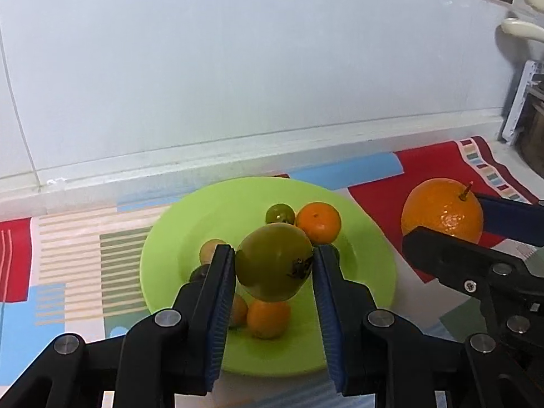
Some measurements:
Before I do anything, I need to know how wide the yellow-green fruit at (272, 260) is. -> 25 mm
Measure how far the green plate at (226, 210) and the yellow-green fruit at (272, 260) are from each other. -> 232 mm
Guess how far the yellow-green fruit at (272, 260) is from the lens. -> 108 mm
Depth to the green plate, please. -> 336 mm
